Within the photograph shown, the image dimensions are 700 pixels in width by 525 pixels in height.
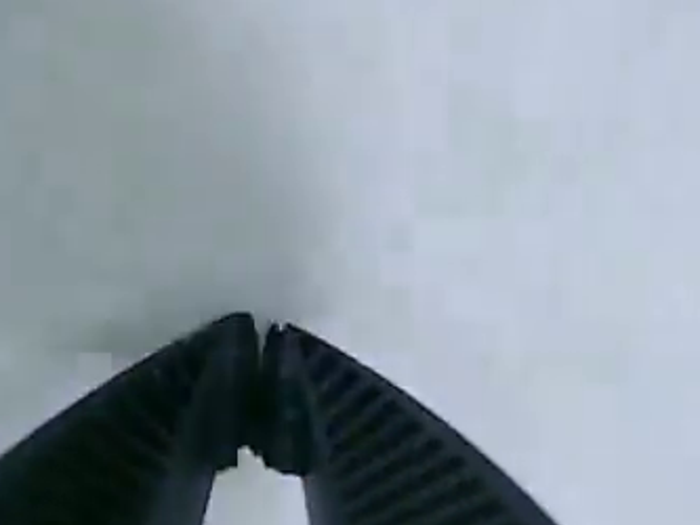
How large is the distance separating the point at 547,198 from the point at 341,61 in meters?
0.037

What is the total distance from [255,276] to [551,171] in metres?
0.046

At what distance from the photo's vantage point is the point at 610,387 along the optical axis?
15.4 centimetres

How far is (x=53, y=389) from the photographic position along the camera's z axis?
0.135m

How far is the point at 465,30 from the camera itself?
12.9 cm

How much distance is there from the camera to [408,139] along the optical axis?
0.133m

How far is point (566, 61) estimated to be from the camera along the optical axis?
0.437 feet

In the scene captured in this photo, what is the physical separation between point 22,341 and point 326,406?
0.049 m

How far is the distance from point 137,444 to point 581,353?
0.251 ft

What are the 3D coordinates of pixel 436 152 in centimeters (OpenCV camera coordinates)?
(1.2, -1.6, 13.4)

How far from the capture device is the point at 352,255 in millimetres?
137

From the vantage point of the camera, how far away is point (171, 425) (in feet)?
0.347

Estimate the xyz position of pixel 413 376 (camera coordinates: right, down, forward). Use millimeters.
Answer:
(9, 17, 146)

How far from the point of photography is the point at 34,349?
0.133 m

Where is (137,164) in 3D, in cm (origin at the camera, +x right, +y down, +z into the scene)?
(-2.9, -1.3, 12.6)

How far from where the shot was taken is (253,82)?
0.125 m

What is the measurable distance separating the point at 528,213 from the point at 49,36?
72mm

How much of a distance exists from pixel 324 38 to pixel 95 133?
0.033 m
